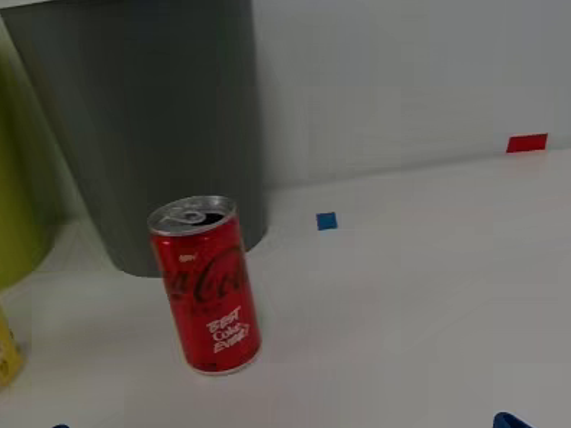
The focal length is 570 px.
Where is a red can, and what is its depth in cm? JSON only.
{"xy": [199, 257], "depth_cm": 32.4}
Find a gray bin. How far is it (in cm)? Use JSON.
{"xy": [137, 103], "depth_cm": 41.2}
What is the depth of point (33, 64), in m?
0.41
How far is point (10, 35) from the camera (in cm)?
41.4
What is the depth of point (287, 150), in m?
0.63
